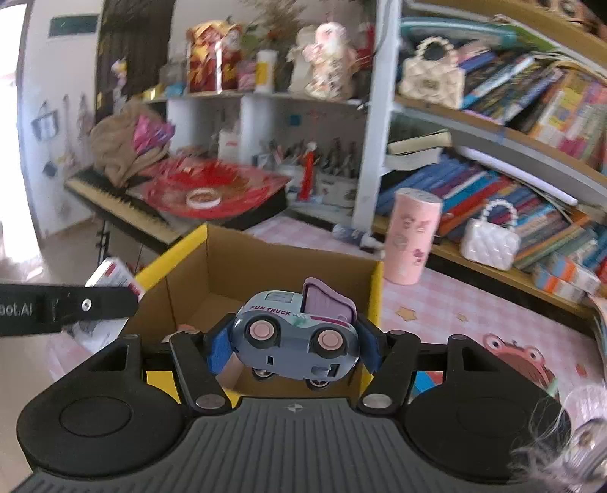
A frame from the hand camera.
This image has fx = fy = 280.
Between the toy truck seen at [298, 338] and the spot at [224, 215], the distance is 495 millimeters.
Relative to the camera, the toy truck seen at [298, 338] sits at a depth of 112 millimeters.
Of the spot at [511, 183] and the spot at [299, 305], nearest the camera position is the spot at [299, 305].
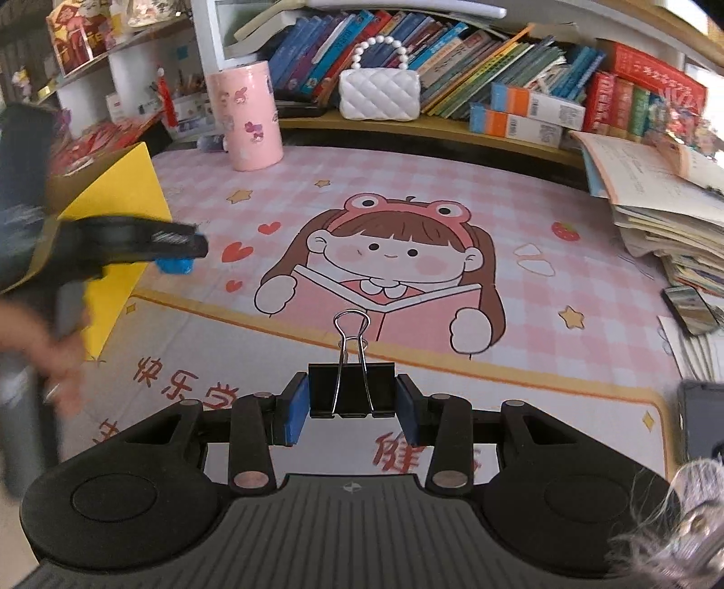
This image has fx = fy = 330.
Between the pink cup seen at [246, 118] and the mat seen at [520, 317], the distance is 427 millimeters.
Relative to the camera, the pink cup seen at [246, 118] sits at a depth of 415 millimeters.
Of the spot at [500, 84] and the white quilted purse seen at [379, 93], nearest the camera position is the spot at [500, 84].
